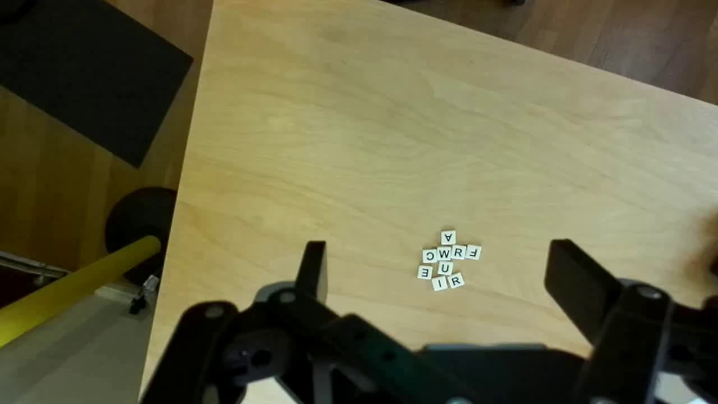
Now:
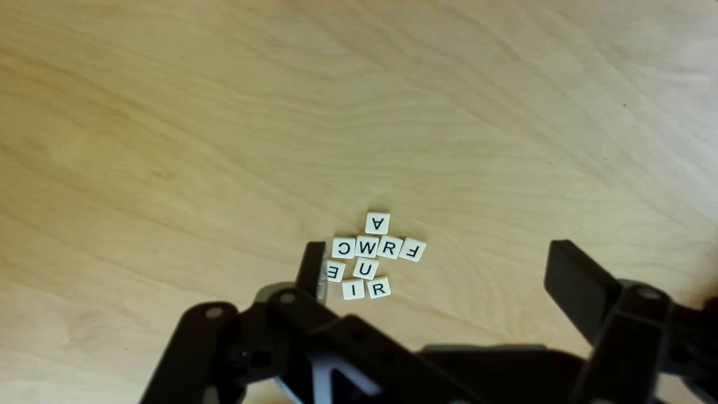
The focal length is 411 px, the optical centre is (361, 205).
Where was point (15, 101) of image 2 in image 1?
[248, 195]
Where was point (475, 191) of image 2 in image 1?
[506, 209]
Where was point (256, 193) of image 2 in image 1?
[374, 228]
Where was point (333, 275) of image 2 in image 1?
[425, 274]
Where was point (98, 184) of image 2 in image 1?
[287, 234]
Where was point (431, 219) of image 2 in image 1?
[482, 230]
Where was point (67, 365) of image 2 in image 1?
hidden
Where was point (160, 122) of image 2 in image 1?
[320, 195]
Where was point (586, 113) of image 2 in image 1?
[565, 152]
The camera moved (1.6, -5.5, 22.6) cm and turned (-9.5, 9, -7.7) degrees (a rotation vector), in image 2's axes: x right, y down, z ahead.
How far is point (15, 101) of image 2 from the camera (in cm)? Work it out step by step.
Same point in image 1: (248, 195)
Lens distortion: small
Corrected for the turn = (248, 195) rotated by (9.5, -9, 7.7) degrees = (179, 102)
Shift in x = 179 - 15 = 164 px
Pixels from centre = 179 - 361 = -182 px
Depth = (focal length * move right - pixels from centre * move ahead) / shift = (411 * 1.6 - (-182) * 22.6) / 164 = (657.6 - (-4113.2)) / 164 = 4770.8 / 164 = 29.1 cm
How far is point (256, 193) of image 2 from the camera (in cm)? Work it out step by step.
Same point in image 1: (374, 228)
Lens distortion: small
Corrected for the turn = (374, 228) rotated by (9.5, -9, 7.7) degrees = (311, 157)
Shift in x = 311 - 256 = 55 px
Pixels from centre = 311 - 361 = -50 px
Depth = (focal length * move right - pixels from centre * move ahead) / shift = (411 * 1.6 - (-50) * 22.6) / 55 = (657.6 - (-1130)) / 55 = 1787.6 / 55 = 32.5 cm
